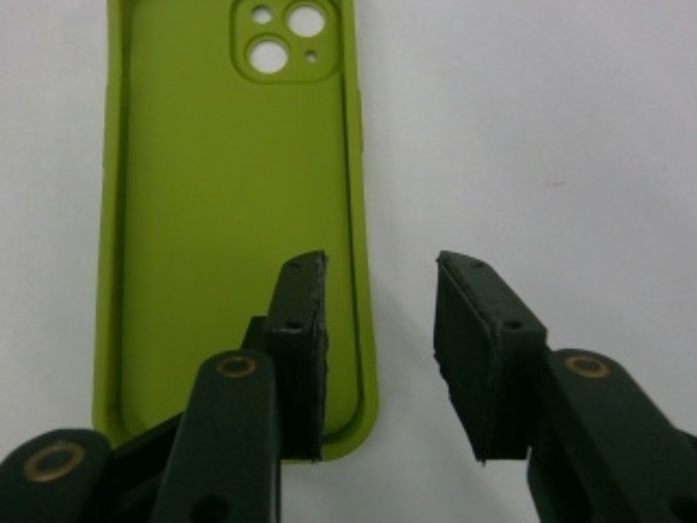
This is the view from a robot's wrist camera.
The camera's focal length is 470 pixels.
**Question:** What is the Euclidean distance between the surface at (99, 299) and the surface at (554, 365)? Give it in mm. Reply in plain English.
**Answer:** The direct distance between the surface at (99, 299) and the surface at (554, 365) works out to 122 millimetres.

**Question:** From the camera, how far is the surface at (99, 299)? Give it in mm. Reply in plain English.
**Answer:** The distance from the camera to the surface at (99, 299) is 135 millimetres.

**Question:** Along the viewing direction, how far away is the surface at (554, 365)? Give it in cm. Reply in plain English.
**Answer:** Along the camera's viewing axis, the surface at (554, 365) is 7.1 centimetres out.

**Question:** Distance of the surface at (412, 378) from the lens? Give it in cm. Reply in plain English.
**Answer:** From the viewpoint of this photo, the surface at (412, 378) is 14.5 centimetres away.

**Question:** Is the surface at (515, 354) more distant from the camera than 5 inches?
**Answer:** no

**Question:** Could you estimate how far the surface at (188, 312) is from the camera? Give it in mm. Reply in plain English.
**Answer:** The surface at (188, 312) sits 143 millimetres from the camera.

